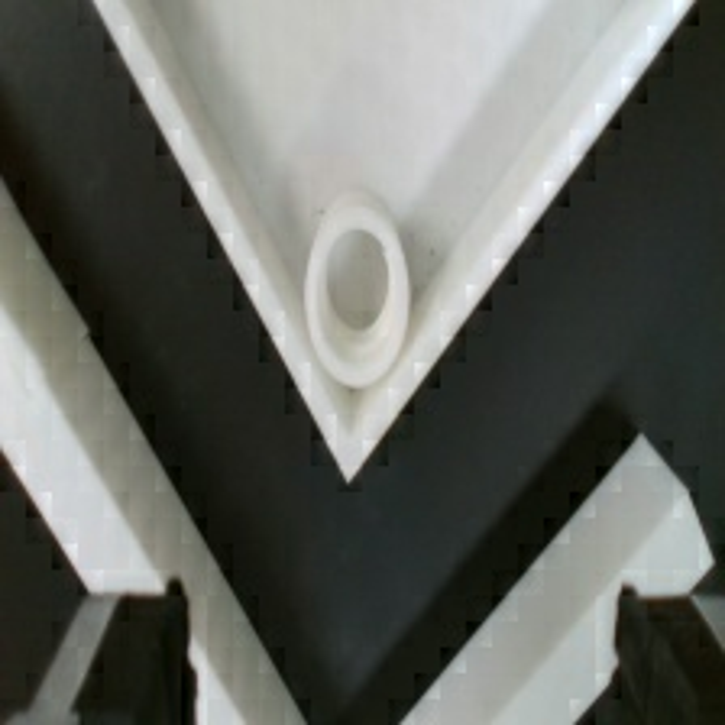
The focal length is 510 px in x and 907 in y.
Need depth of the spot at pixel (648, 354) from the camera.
About 19.6 cm.
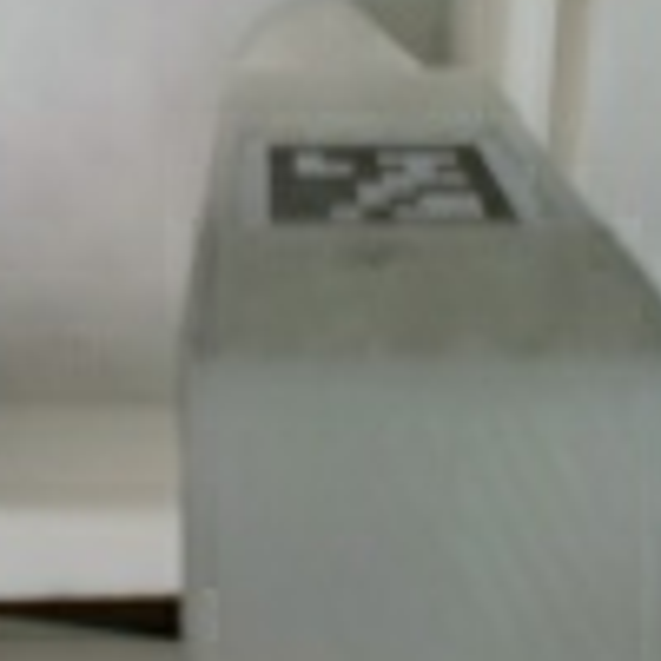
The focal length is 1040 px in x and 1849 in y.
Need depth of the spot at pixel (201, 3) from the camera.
About 14.9 cm.
